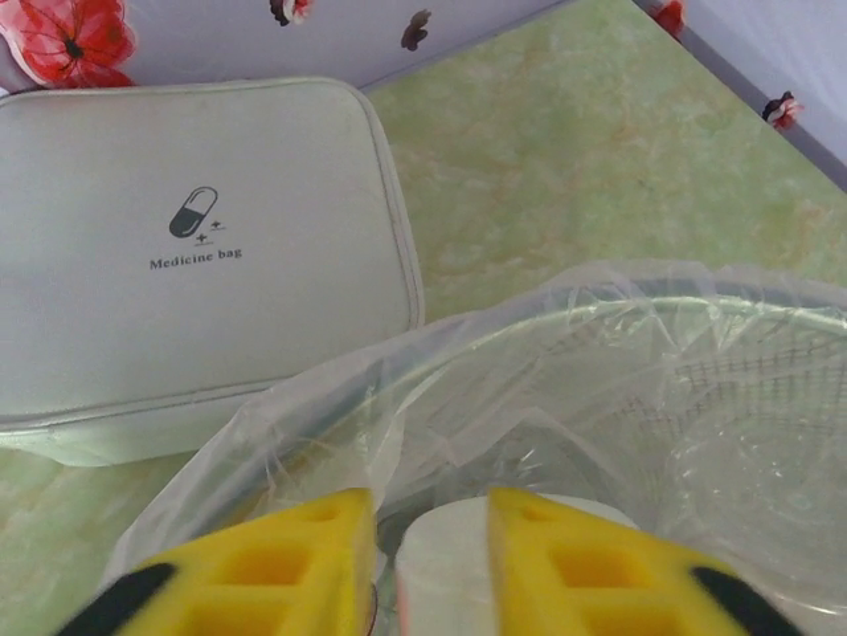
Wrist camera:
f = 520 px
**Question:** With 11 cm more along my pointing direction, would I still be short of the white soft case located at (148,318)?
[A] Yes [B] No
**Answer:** [A]

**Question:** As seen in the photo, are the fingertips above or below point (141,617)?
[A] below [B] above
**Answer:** [B]

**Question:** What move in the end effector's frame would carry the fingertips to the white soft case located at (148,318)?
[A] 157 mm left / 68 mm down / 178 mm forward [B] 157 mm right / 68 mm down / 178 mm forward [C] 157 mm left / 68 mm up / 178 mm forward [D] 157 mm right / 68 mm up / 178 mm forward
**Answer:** [A]

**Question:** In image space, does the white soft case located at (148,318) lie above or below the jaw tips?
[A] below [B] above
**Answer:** [B]

